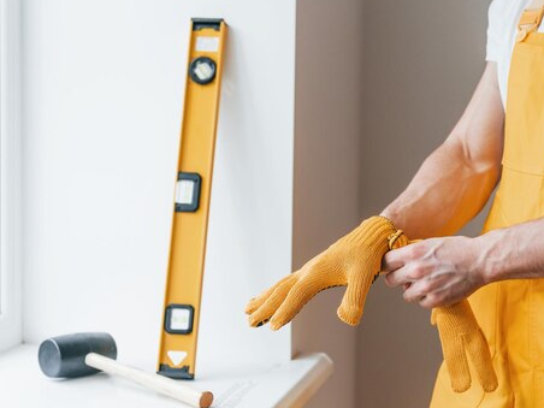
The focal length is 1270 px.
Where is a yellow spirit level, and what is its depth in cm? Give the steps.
Location: (190, 199)
Opposite edges: (176, 376), (208, 22)
Size in the image = √((208 − 176)² + (376 − 22)²) = 355 px
Physical size ≈ 55.3 cm
Distance from the camera = focal length × physical size ÷ size in the image = 1270 × 55.3 ÷ 355 = 197.8 cm
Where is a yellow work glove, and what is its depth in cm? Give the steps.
Location: (331, 273)
Opposite edges: (249, 324), (402, 231)
Size in the image = √((402 − 249)² + (324 − 231)²) = 179 px
Physical size ≈ 24.1 cm
Distance from the camera = focal length × physical size ÷ size in the image = 1270 × 24.1 ÷ 179 = 171.0 cm
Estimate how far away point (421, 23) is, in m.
2.349
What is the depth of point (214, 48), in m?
1.987
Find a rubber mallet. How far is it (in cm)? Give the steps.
Location: (104, 360)
Opposite edges: (40, 344), (212, 398)
Size in the image = √((212 − 40)² + (398 − 344)²) = 180 px
Physical size ≈ 27.5 cm
Distance from the camera = focal length × physical size ÷ size in the image = 1270 × 27.5 ÷ 180 = 194.0 cm
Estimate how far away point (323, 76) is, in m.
2.139
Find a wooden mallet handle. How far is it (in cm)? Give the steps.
Location: (152, 380)
Opposite edges: (84, 358), (211, 403)
Size in the image = √((211 − 84)² + (403 − 358)²) = 135 px
Physical size ≈ 19.7 cm
Distance from the camera = focal length × physical size ÷ size in the image = 1270 × 19.7 ÷ 135 = 185.3 cm
